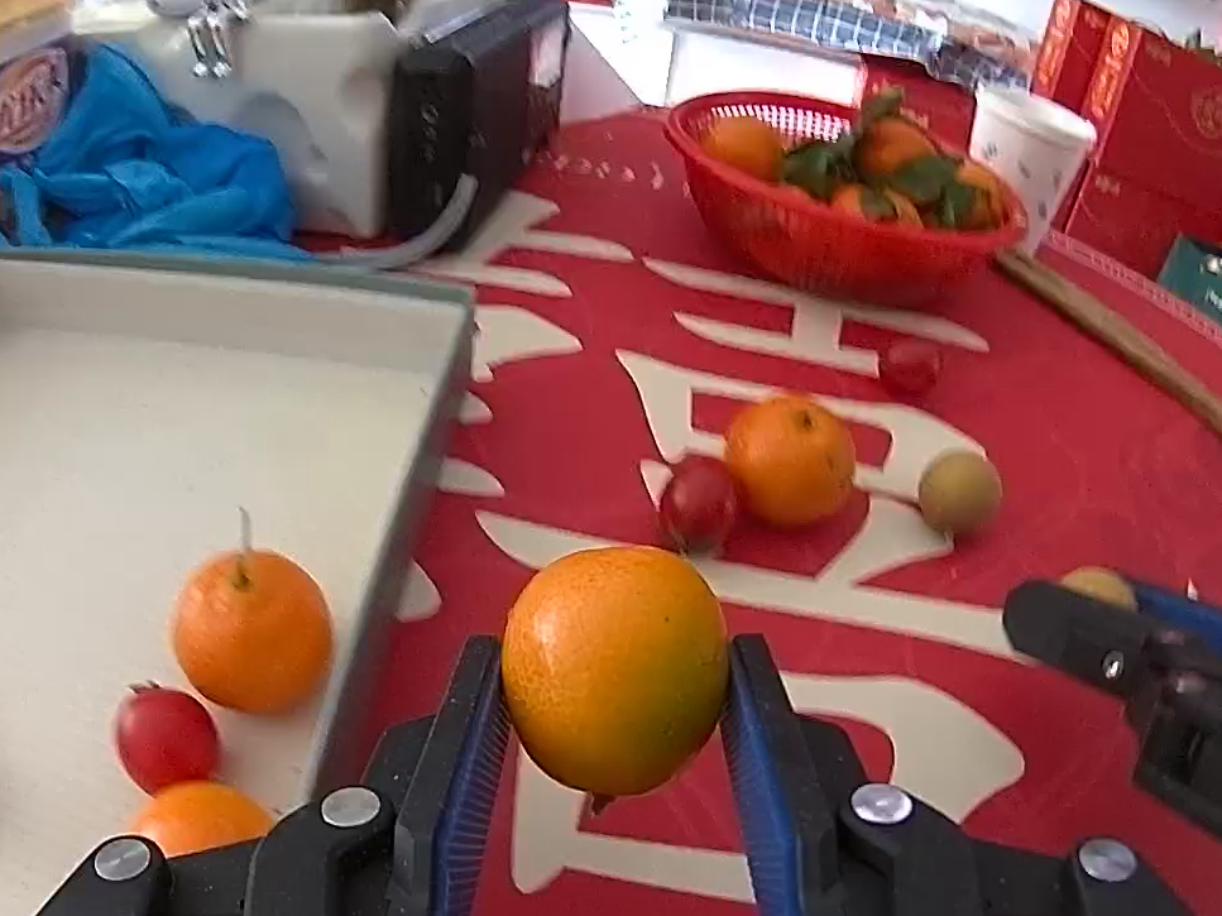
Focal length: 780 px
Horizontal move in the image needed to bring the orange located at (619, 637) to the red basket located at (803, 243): right.
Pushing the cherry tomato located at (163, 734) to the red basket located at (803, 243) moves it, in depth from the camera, farther
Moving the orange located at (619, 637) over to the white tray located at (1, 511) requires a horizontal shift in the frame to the left.
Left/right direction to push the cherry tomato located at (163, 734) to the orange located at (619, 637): right.
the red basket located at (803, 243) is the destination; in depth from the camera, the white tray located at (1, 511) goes farther
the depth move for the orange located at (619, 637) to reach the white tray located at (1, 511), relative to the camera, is farther
